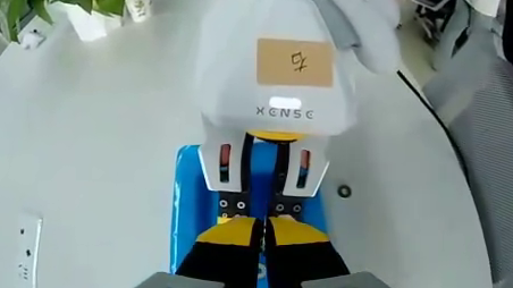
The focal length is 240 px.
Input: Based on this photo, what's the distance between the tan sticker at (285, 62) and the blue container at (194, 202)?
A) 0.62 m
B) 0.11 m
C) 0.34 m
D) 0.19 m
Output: D)
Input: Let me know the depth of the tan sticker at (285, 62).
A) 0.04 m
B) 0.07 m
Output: B)
